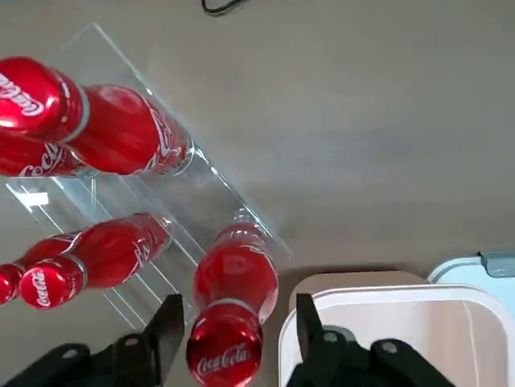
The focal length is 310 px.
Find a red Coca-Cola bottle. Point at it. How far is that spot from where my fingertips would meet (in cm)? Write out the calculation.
Where the fingertips would meet: pixel (241, 304), depth ≈ 15.6 cm
Red Coca-Cola bottle: pixel (108, 251), depth ≈ 22.5 cm
Ahead = object depth - fingertip depth = 22.5 - 15.6 = 6.9 cm
Right of the fingertips ≈ -10.1 cm
Down from the fingertips ≈ -1.3 cm
Straight-line distance = √(ahead² + right² + down²) = √(6.9² + (-10.1)² + (-1.3)²) = 12.3 cm
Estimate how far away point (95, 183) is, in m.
0.438
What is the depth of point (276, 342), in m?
0.453
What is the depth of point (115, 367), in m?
0.090
